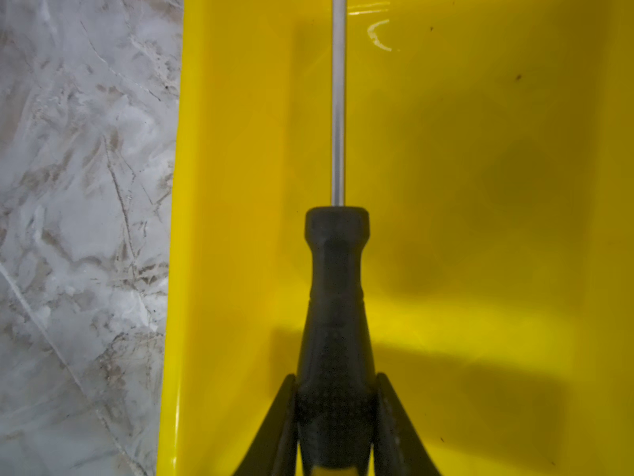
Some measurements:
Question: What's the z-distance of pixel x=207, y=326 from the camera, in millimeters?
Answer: It's roughly 112 millimeters from the lens.

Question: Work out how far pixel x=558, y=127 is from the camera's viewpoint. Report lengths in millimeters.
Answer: Roughly 119 millimeters from the viewpoint.

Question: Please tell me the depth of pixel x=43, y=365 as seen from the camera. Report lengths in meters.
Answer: That's 0.248 meters.

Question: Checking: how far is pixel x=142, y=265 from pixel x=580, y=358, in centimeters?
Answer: Best guess: 27.3 centimeters.

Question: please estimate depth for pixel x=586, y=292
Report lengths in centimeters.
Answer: It's 11.7 centimeters away.

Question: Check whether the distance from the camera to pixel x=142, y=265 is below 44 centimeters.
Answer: yes

